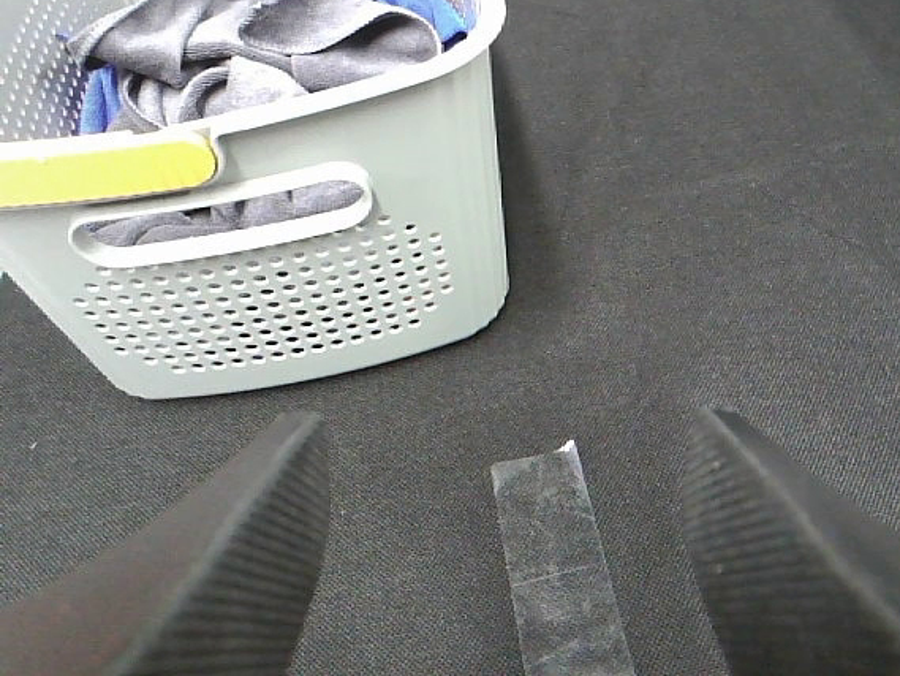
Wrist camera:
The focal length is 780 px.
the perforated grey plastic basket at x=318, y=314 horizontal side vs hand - left
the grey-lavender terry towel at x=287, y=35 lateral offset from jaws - 5 in left
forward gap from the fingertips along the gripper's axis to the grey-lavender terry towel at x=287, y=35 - 15 in
